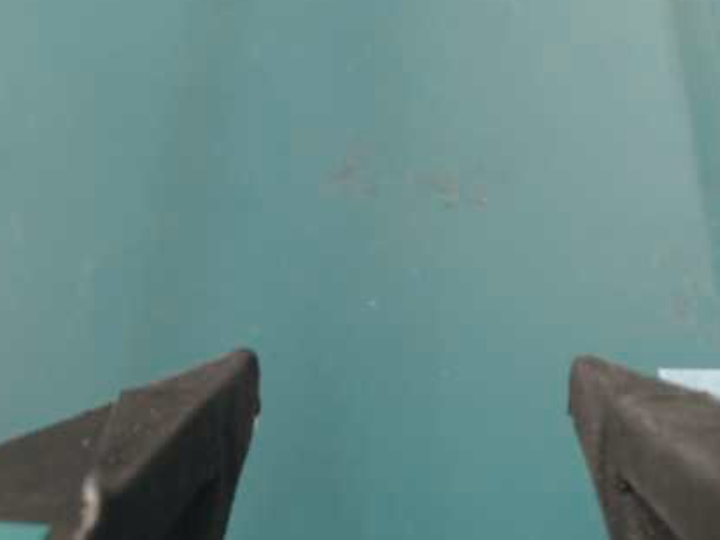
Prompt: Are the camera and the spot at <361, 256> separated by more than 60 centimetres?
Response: no

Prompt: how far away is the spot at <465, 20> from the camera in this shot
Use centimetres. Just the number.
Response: 41.7

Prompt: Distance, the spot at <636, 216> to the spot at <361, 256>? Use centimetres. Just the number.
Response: 9.0

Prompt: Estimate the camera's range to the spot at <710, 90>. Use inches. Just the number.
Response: 15.8

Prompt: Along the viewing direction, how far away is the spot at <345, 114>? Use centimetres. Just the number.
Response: 38.2

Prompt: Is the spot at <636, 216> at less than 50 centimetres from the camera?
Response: yes

